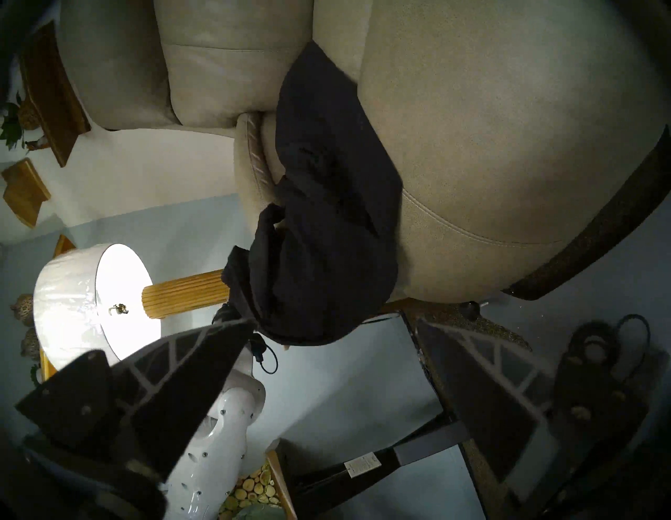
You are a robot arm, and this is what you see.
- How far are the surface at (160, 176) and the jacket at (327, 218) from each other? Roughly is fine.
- 1475mm
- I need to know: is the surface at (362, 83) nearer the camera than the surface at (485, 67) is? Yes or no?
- no
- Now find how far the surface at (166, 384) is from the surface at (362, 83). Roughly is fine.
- 328mm
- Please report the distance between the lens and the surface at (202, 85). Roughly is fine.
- 538mm
